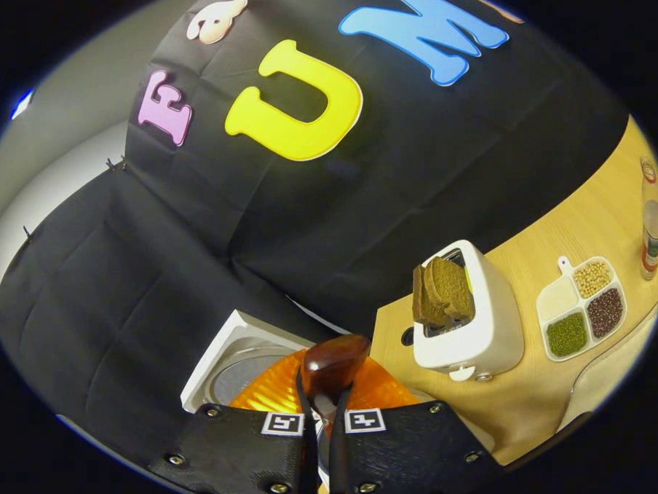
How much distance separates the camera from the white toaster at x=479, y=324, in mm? approximately 228mm
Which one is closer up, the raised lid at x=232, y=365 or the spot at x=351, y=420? the spot at x=351, y=420
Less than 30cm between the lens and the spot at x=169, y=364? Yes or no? no
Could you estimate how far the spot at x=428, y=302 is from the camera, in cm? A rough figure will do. approximately 31cm
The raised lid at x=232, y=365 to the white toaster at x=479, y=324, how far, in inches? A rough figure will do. approximately 13in
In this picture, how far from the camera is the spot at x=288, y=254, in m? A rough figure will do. approximately 0.71m
